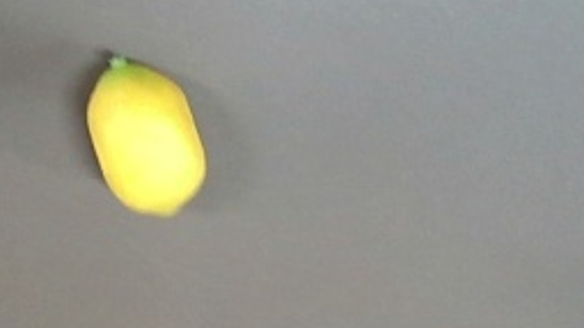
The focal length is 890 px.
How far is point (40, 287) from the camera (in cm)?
56.3
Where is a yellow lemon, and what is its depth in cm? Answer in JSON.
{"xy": [143, 127], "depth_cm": 47.4}
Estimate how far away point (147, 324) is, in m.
0.57
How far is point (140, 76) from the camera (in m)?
0.49
